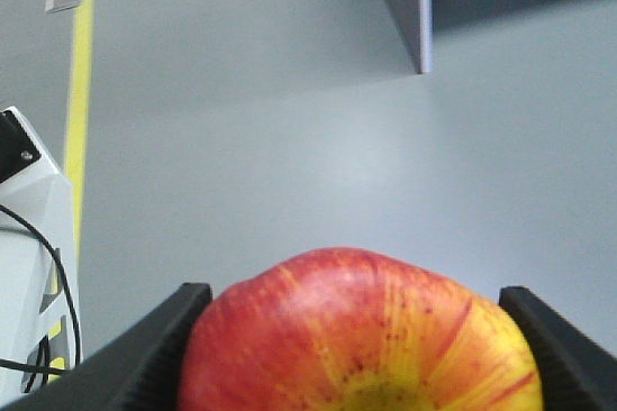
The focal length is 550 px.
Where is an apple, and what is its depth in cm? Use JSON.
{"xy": [348, 361], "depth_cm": 9.3}
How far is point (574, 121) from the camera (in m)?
1.37
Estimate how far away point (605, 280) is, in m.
1.12
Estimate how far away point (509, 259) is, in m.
1.18
